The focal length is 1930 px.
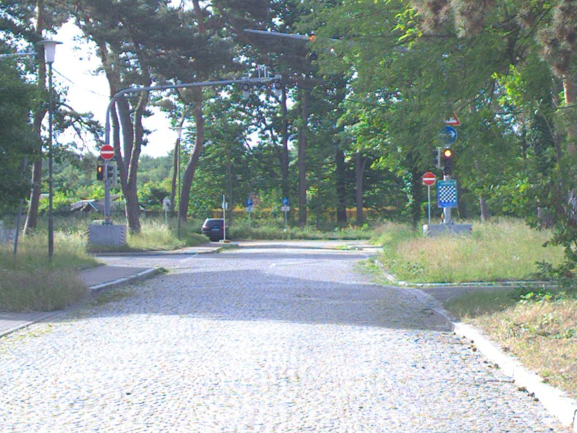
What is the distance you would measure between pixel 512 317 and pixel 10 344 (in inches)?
249

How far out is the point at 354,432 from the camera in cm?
1326

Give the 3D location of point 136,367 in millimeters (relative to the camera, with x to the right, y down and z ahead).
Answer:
(-1489, 1461, 18861)

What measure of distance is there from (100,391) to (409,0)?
11.7 m

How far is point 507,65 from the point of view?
29.0 metres

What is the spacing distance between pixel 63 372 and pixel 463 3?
7.42 m

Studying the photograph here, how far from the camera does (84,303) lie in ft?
107

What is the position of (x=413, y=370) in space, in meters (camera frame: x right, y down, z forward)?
(1.22, 1.48, 18.71)

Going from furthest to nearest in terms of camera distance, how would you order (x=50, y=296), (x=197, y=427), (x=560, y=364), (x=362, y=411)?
(x=50, y=296) → (x=560, y=364) → (x=362, y=411) → (x=197, y=427)

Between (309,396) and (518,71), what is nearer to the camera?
(309,396)

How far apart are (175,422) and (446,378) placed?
14.8ft

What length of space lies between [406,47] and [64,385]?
14189mm

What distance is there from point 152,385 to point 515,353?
4626 millimetres

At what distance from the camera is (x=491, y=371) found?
19008mm

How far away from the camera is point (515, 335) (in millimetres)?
21671

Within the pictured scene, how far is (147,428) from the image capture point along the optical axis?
13594 mm

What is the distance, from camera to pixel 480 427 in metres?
13.9

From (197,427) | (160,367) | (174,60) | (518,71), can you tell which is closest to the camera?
(197,427)

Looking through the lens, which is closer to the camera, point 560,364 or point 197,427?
point 197,427

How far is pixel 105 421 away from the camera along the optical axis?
46.0ft

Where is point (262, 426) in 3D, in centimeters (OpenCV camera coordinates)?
(-18, 147, 1354)

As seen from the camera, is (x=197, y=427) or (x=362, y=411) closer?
(x=197, y=427)

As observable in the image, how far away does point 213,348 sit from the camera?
21.4 m
